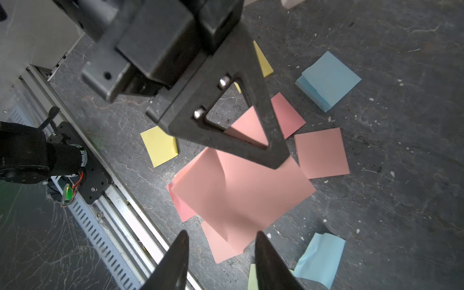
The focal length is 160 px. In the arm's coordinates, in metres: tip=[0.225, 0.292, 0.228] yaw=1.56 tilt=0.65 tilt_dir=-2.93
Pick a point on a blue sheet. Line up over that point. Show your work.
Blue sheet: pixel (318, 263)
Spot straight below the gripper: (231, 222)
Error right in the picture ≈ 0.122 m
Error up in the picture ≈ -0.100 m
Picture right, in the arm's axes = (cos(yaw), sin(yaw)) = (cos(1.56), sin(1.56)) = (0.011, 1.000)
Picture up, in the arm's axes = (-sin(yaw), cos(yaw)) = (-1.000, 0.011)
Move = error right × picture right + error up × picture up = 0.122 × (0.011, 1.000) + (-0.100) × (-1.000, 0.011) = (0.101, 0.121) m
New position = tip + move = (0.225, 0.292) + (0.101, 0.121) = (0.326, 0.413) m
Length of the move = √(0.101² + 0.121²) = 0.158 m
Lined up before moving (within 0.02 m)? 0.158 ≥ 0.02, so no
